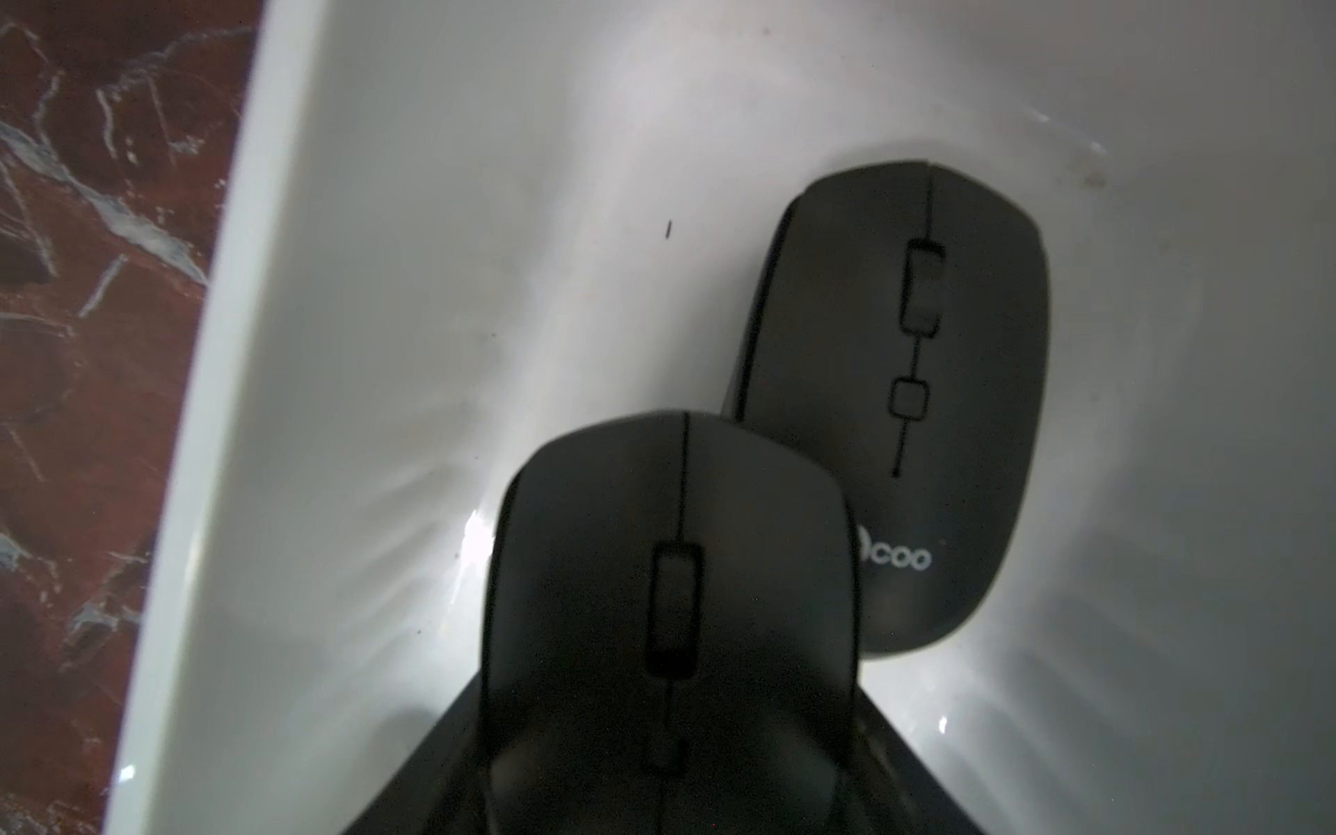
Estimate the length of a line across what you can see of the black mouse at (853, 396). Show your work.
Physical span ≈ 6.0 cm
Opposite edges: (738, 365), (1033, 445)
Span in the image = √((1033 − 738)² + (445 − 365)²) = 306 px
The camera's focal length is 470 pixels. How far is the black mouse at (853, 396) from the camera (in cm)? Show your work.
Depth = focal length × physical span ÷ span in the image = 470 × 6.0 ÷ 306 = 9.2 cm
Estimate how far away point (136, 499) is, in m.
0.136
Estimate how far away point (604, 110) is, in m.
0.102
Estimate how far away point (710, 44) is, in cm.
10.0
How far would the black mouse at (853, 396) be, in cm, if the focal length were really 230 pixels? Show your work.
Depth = focal length × physical span ÷ span in the image = 230 × 6.0 ÷ 306 = 4.5 cm
